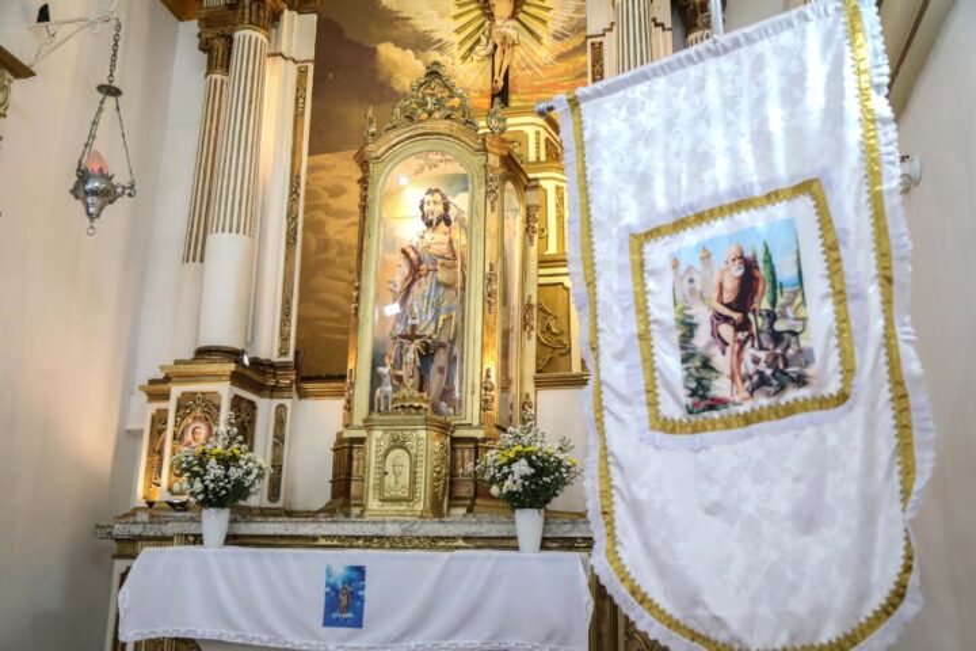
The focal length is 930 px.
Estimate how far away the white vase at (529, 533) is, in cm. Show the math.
Edges: (529, 508), (529, 553)
True size ≈ 25.1 cm
Size in the image = 553 − 508 = 45 px
Depth = focal length × true size ÷ size in the image = 930 × 25.1 ÷ 45 = 518.7 cm
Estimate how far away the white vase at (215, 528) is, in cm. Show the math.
Edges: (215, 507), (215, 548)
True size ≈ 24.8 cm
Size in the image = 548 − 507 = 41 px
Depth = focal length × true size ÷ size in the image = 930 × 24.8 ÷ 41 = 562.5 cm
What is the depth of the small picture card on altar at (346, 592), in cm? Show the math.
Edges: (346, 565), (342, 628)
True size ≈ 34.0 cm
Size in the image = √((346 − 342)² + (628 − 565)²) = 63 px
Depth = focal length × true size ÷ size in the image = 930 × 34.0 ÷ 63 = 501.9 cm
